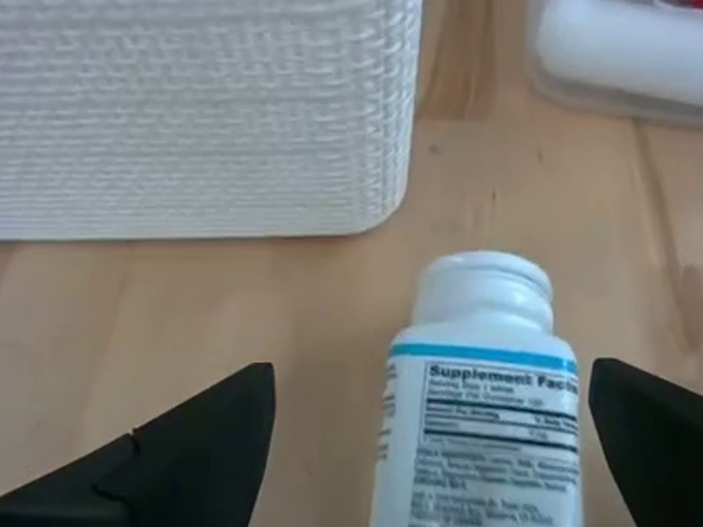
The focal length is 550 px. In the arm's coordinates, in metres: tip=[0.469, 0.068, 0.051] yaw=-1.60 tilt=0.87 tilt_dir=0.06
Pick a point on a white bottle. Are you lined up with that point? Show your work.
White bottle: pixel (477, 511)
Spot straight below the gripper: (446, 423)
Gap right in the image ≈ 0.006 m
Gap up in the image ≈ -0.020 m
Image right, in the arm's axes = (cos(yaw), sin(yaw)) = (cos(-1.60), sin(-1.60)) = (-0.029, -1.000)
Image up, in the arm's axes = (-sin(yaw), cos(yaw)) = (1.000, -0.029)
Move = gap right × image right + gap up × image up = 0.006 × (-0.029, -1.000) + (-0.020) × (1.000, -0.029) = (-0.020, -0.005) m
Target = tip + move = (0.469, 0.068) + (-0.020, -0.005) = (0.449, 0.063) m
Length of the move = √((-0.020)² + (-0.005)²) = 0.021 m
Lined up (within 0.02 m)? 0.021 ≥ 0.02, so no
